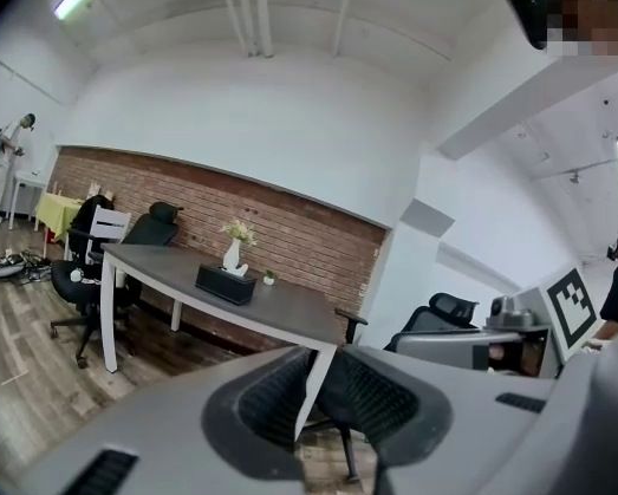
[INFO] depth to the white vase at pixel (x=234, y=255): 120 cm
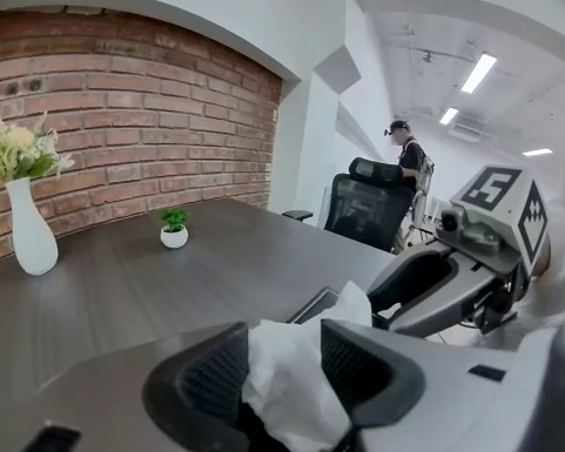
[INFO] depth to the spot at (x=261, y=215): 67 cm
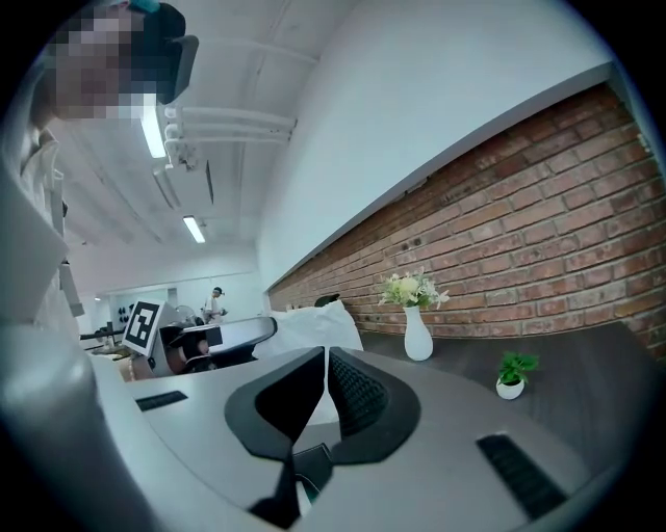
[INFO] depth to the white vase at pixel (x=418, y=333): 49 cm
